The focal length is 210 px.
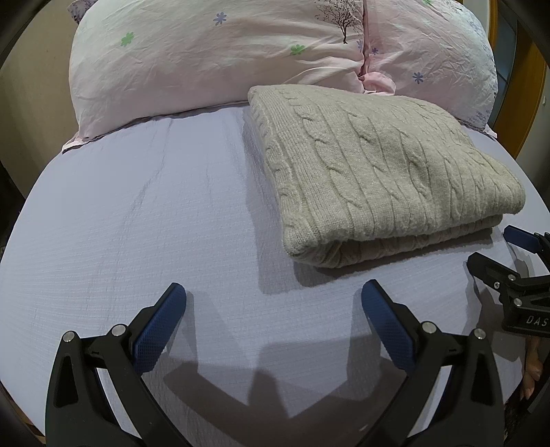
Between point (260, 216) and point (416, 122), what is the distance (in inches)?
5.46

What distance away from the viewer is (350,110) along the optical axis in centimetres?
11.3

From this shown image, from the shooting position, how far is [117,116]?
0.733 ft

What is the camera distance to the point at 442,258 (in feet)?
0.380

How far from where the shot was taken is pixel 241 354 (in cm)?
8.9

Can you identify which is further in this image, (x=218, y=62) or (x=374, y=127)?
(x=218, y=62)

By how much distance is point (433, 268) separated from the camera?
0.112 metres

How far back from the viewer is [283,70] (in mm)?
233

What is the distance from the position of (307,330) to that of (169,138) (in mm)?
229

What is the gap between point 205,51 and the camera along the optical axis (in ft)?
0.618

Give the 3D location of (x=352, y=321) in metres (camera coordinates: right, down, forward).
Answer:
(0.041, 0.050, 0.098)

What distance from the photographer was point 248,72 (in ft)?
0.737

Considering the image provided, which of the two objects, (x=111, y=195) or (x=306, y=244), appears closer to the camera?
(x=306, y=244)

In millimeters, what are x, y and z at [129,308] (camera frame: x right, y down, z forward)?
(-87, 49, 97)

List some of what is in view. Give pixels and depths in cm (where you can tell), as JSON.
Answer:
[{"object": "bed sheet", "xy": [137, 224], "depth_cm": 13.4}, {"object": "beige cable-knit sweater", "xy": [371, 165]}]

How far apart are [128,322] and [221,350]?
0.193 ft

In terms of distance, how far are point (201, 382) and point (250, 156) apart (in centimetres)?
17.0

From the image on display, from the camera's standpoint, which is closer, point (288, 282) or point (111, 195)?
point (288, 282)
